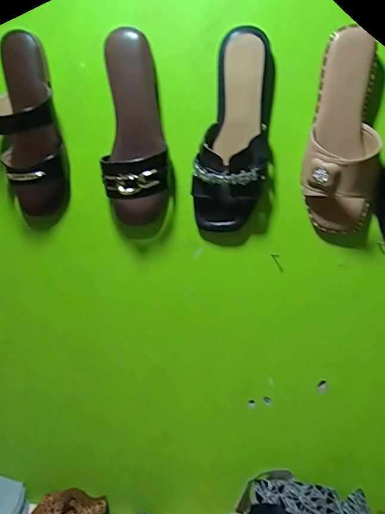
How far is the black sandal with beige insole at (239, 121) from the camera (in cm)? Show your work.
Edge pixels: (244, 26), (224, 233)
Physical size ≈ 26.5 cm
Apparent size = √((244 - 224)² + (233 - 26)²) = 208 px
Focal length ≈ 390 px
Depth = focal length · physical size / apparent size = 390 · 26.5 / 208 = 49.7 cm
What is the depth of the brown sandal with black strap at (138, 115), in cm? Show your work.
Edge pixels: (134, 28), (134, 227)
Physical size ≈ 25.9 cm
Apparent size = 227 - 28 = 199 px
Depth = focal length · physical size / apparent size = 390 · 25.9 / 199 = 50.8 cm
